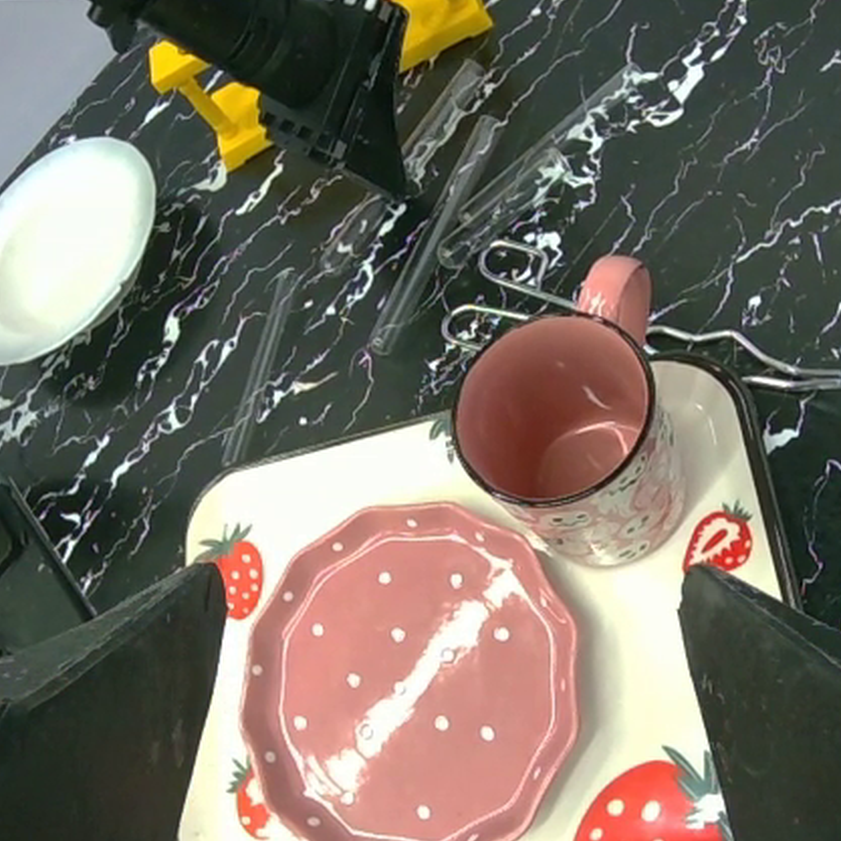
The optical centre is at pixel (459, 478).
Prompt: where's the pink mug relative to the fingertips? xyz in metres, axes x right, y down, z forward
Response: 0.056, -0.048, 0.276

